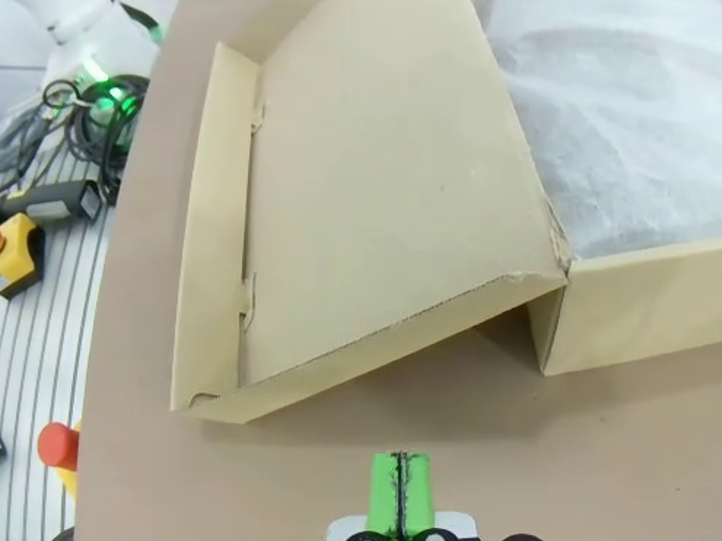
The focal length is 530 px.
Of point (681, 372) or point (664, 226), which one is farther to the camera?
point (681, 372)

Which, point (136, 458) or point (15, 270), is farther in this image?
point (15, 270)

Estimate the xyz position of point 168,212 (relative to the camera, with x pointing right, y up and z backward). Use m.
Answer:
(-0.148, 0.047, -0.393)

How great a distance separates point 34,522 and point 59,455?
0.460ft

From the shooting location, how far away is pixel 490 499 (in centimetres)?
23.1

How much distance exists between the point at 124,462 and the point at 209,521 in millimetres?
77

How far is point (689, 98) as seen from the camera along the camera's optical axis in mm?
192

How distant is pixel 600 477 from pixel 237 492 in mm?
191

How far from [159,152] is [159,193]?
0.050 metres

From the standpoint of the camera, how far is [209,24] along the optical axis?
1.718 feet

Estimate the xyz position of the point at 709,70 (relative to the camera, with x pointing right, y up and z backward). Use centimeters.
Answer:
(15.8, 9.4, -19.3)

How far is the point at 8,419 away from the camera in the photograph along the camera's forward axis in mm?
471

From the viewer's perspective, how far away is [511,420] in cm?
24.6

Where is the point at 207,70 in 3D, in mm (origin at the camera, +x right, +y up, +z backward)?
(-144, 194, -473)

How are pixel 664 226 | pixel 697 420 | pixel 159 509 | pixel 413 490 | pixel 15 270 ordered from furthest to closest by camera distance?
1. pixel 15 270
2. pixel 159 509
3. pixel 697 420
4. pixel 664 226
5. pixel 413 490

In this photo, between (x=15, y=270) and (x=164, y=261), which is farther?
(x=15, y=270)

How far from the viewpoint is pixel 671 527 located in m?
0.196

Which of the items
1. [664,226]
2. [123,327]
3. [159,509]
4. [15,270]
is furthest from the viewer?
[15,270]

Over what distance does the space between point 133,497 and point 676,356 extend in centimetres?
32.1

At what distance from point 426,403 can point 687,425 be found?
13.4 cm

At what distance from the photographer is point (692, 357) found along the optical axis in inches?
9.06

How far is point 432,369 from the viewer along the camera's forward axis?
0.889 feet

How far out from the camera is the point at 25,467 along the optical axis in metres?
0.434
